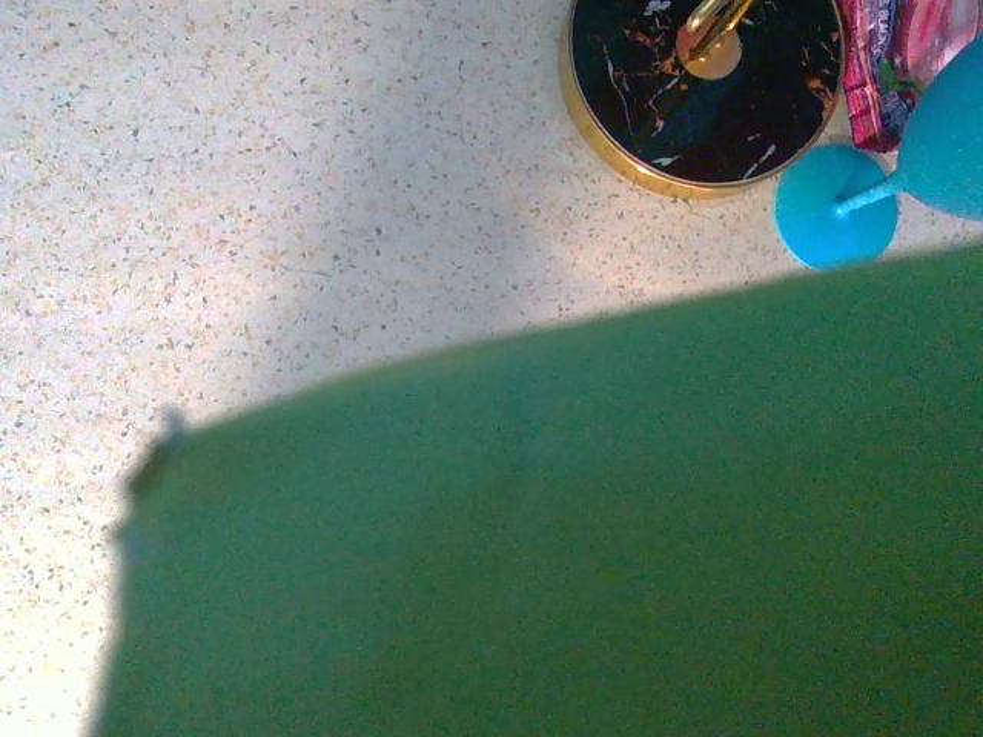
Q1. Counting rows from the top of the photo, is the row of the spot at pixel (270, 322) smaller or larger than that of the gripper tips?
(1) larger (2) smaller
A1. (2) smaller

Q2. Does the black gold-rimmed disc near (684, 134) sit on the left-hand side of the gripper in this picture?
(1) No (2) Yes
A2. (1) No

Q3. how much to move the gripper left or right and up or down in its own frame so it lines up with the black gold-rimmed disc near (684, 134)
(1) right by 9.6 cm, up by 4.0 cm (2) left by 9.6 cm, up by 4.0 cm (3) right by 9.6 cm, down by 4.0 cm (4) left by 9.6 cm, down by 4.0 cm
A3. (1) right by 9.6 cm, up by 4.0 cm

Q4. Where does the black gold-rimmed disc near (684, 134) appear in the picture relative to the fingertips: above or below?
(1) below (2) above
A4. (2) above

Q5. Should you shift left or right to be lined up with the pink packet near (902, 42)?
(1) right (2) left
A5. (1) right

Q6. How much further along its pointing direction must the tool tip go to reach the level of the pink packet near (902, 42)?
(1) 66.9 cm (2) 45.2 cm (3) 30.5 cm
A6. (3) 30.5 cm

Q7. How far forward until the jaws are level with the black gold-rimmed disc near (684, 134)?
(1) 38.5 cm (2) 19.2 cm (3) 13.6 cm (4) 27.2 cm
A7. (4) 27.2 cm

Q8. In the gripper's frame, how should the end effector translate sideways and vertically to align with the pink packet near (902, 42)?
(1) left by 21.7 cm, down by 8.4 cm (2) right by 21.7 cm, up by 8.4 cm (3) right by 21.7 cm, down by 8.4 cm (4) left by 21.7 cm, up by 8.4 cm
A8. (2) right by 21.7 cm, up by 8.4 cm

